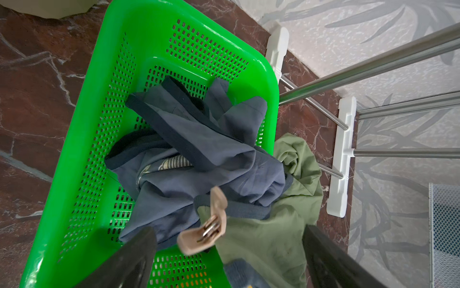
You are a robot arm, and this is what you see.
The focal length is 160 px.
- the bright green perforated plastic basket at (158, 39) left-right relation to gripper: Left.
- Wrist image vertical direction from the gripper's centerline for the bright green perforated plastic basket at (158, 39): Up.
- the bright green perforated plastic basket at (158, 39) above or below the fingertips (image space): Above.
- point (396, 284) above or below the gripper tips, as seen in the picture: Below.
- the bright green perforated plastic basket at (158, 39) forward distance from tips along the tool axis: 9.1 inches.
